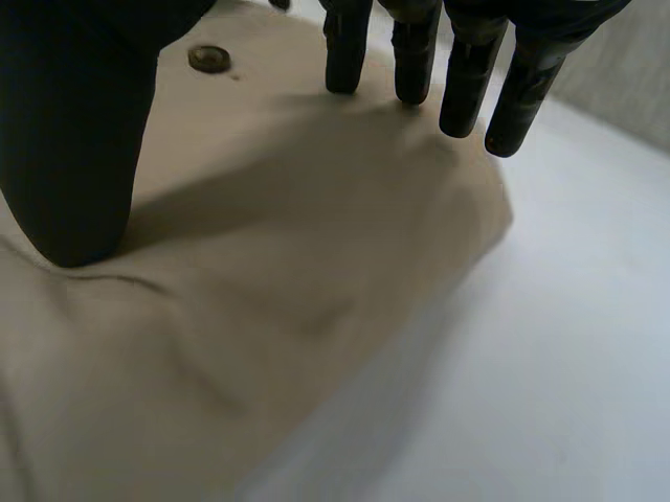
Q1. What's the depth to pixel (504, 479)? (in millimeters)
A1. About 230 mm.

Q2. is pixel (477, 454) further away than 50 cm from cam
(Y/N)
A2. N.

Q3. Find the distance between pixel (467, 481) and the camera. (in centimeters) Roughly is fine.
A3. About 23 cm.

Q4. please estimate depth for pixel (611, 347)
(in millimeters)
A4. About 299 mm.

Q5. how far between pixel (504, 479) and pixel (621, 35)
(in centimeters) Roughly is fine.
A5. About 54 cm.

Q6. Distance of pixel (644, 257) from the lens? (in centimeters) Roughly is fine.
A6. About 36 cm.

